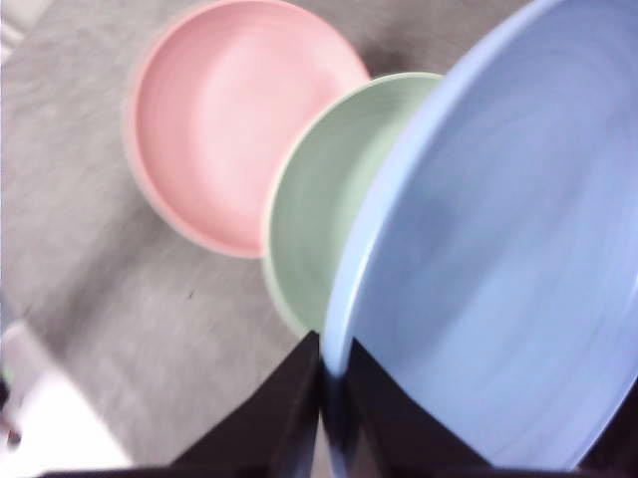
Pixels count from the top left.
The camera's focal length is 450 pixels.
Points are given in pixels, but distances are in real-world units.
The direct distance between pixel x=8, y=99 and pixel x=592, y=297 works out to 71 centimeters.
Pixel x=564, y=385 is at a depth of 21 centimeters.
The scene depth at pixel x=8, y=99 is 60 centimeters.
Comparing how far pixel x=477, y=447 and pixel x=77, y=385 are from the camera, the nearer is pixel x=477, y=447.
The depth of pixel x=592, y=297 is 21 centimeters.
The distance separating pixel x=467, y=262 and pixel x=77, y=385 is roughly 44 centimeters.
The distance between the lens and pixel x=270, y=17 is 35 centimeters.
